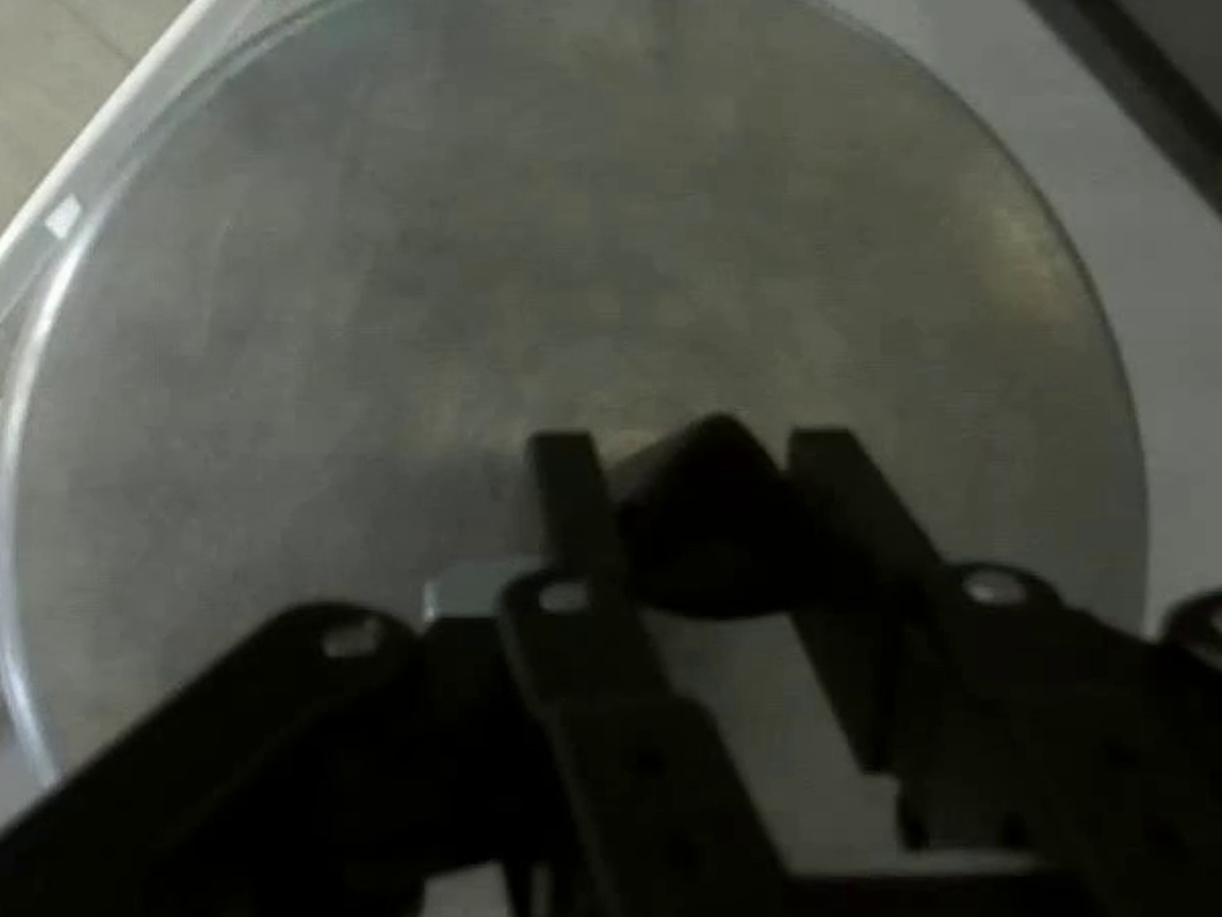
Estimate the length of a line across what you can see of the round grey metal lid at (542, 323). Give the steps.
Physical span ~ 13.2 cm
Opposite edges: (11, 397), (1071, 251)
Span in pixels = sqrt((1071 - 11)**2 + (397 - 251)**2) = 1070 px
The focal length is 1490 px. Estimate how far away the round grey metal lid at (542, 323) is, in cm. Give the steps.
Distance from the camera = focal length * physical span / span in pixels = 1490 * 13.2 / 1070 = 18.4 cm
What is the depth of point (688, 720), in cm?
10.2
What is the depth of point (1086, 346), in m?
0.19
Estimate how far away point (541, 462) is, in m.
0.16
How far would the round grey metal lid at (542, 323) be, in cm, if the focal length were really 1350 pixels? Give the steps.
Distance from the camera = focal length * physical span / span in pixels = 1350 * 13.2 / 1070 = 16.7 cm
